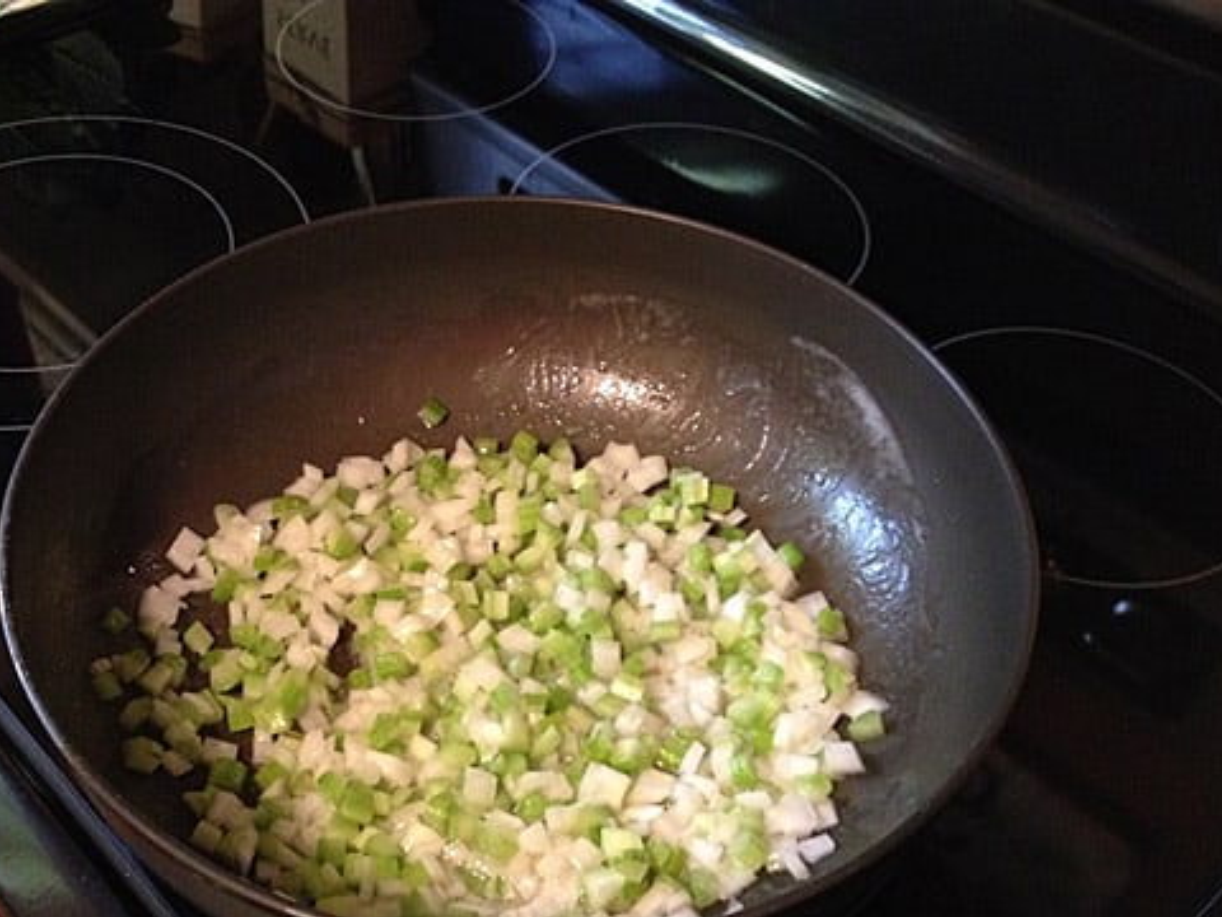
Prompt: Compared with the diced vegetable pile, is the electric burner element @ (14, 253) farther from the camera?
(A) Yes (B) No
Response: A

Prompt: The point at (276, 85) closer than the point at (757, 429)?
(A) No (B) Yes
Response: A

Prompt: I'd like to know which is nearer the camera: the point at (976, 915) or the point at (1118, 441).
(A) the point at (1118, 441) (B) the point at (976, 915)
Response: B

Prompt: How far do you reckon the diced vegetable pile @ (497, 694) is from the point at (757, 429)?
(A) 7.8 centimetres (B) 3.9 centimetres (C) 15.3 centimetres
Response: C

